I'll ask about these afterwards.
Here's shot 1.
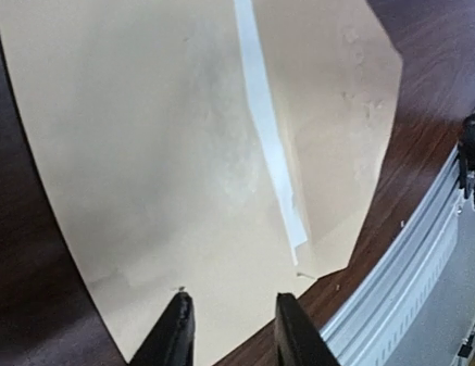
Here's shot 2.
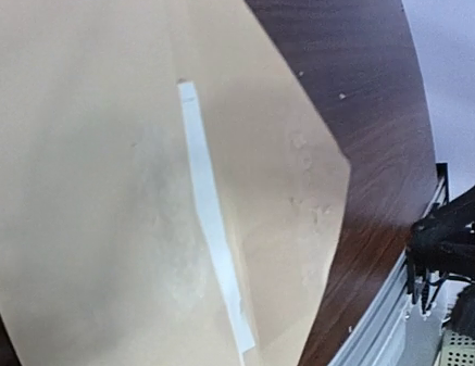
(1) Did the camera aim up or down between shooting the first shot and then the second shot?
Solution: up
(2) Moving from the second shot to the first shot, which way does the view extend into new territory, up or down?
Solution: down
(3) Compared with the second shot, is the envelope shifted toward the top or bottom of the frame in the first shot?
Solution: top
